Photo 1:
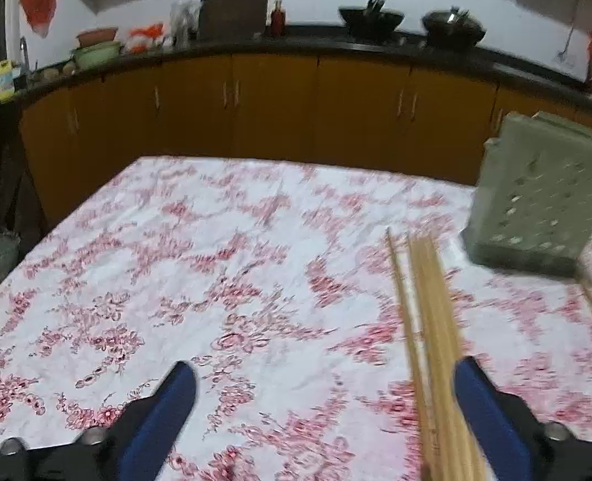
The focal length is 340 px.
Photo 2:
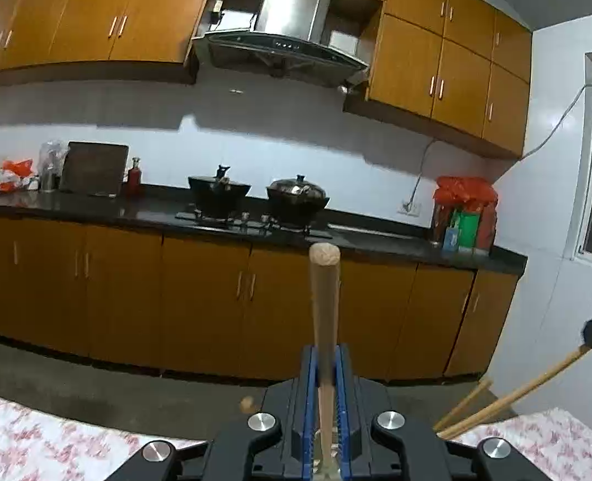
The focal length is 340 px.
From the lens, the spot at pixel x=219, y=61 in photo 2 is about 5.5 ft away.
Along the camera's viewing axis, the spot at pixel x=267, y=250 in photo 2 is 4.8 ft out.
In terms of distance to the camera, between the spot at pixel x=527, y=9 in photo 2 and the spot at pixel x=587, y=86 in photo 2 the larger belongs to the spot at pixel x=527, y=9 in photo 2.
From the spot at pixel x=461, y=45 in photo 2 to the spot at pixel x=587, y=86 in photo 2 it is 2.6 ft.
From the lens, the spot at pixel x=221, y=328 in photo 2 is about 4.9 ft away.
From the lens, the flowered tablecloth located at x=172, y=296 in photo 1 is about 0.8 ft away.
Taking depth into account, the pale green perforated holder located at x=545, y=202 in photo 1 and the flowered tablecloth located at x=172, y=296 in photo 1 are 1.1 ft apart.
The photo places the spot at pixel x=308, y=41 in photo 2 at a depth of 4.6 ft.
